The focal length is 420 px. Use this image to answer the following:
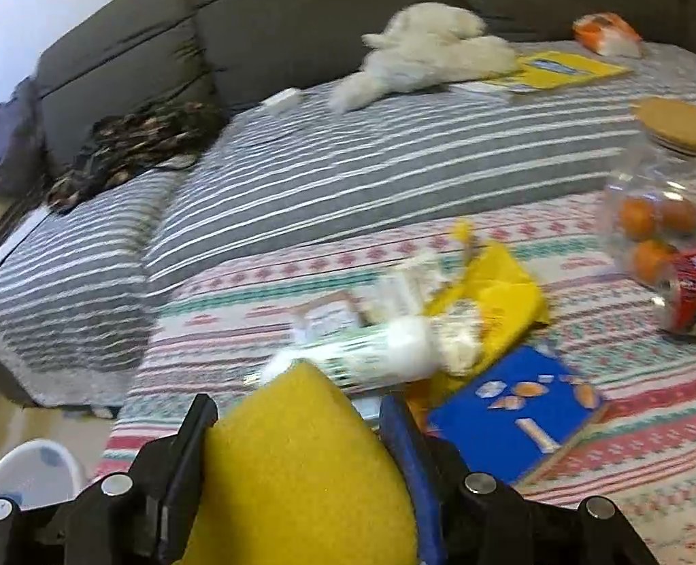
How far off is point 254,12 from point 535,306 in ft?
2.75

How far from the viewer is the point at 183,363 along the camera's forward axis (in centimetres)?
36.2

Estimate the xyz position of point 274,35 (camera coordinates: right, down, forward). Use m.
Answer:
(-0.140, -0.526, 0.769)

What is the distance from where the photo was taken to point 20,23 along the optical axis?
2.852 ft

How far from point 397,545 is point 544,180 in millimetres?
393

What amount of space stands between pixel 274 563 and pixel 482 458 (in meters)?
0.16

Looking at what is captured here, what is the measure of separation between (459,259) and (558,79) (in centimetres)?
33.6

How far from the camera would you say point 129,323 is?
538mm

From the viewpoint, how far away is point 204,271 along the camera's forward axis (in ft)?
1.53

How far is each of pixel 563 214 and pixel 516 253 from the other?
0.247ft

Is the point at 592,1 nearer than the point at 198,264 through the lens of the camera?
No

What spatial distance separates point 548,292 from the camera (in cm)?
30.8

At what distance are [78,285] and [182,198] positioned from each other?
202 millimetres

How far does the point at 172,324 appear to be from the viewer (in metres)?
0.41

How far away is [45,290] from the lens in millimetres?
538

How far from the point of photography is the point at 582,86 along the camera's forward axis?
43.1 cm

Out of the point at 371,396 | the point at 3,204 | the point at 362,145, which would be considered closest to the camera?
the point at 371,396

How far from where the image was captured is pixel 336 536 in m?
0.08

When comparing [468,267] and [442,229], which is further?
[442,229]

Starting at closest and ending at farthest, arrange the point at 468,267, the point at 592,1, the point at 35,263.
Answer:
1. the point at 468,267
2. the point at 35,263
3. the point at 592,1

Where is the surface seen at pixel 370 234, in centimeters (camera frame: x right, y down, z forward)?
(2.3, -4.8, 41.9)

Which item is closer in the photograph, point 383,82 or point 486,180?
point 486,180

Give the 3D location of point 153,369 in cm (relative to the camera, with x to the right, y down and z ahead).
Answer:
(-18.8, 8.4, 37.1)
